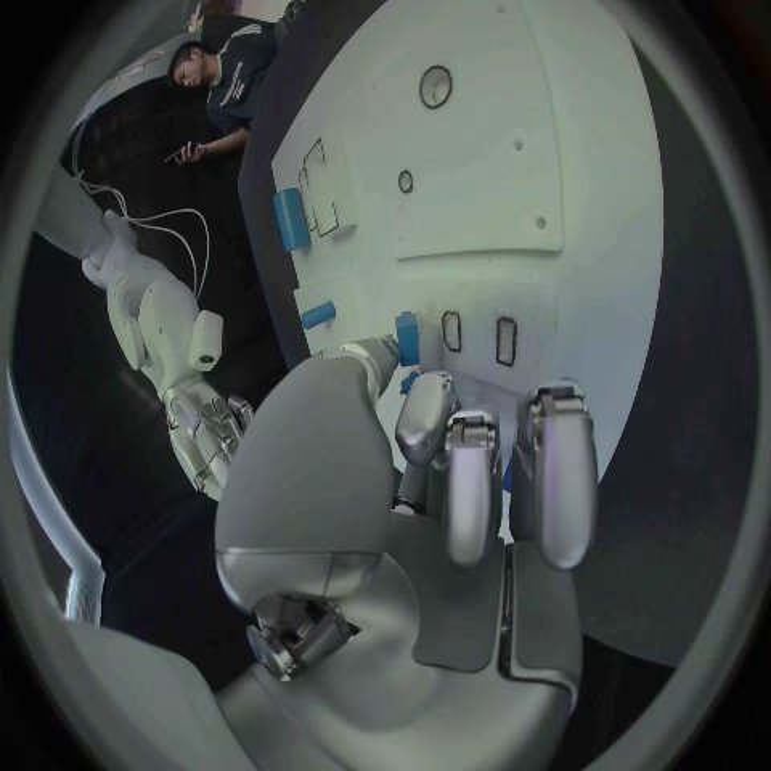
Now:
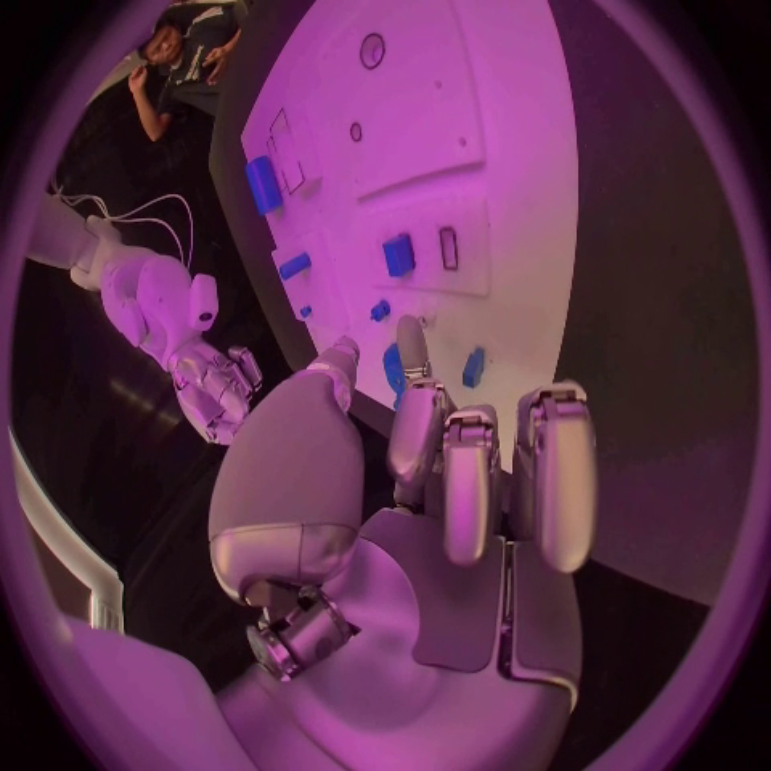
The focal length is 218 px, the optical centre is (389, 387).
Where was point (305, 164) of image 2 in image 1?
[341, 207]
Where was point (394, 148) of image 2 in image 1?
[452, 210]
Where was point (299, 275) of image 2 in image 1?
[322, 325]
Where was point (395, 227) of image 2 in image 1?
[442, 302]
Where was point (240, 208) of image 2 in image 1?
[264, 236]
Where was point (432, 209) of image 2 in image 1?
[492, 293]
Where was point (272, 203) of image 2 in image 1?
[299, 241]
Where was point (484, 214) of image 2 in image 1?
[552, 311]
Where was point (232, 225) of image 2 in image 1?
[255, 251]
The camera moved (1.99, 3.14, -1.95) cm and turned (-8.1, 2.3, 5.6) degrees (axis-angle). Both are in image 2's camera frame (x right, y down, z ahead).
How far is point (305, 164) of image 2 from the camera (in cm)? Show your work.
In image 1: (341, 207)
Lens distortion: too large to triangulate
Depth by eye ≈ 15.5 cm
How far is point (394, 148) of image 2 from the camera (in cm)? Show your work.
In image 1: (452, 210)
Lens distortion: too large to triangulate
Depth by eye ≈ 11.4 cm
